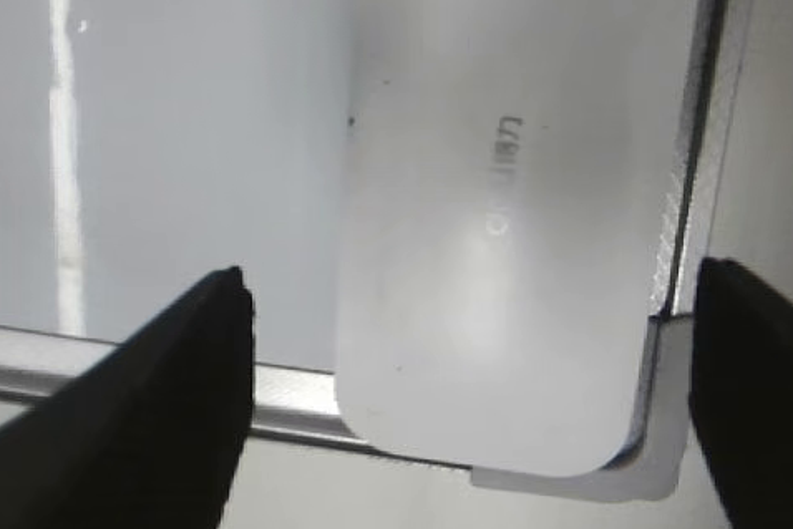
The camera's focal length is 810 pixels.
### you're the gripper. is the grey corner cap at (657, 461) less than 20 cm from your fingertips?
Yes

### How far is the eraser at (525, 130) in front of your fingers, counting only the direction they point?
0.051 m

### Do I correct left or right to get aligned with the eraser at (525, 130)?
Right

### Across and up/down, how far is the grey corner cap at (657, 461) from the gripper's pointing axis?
0.044 m to the right, 0.070 m down

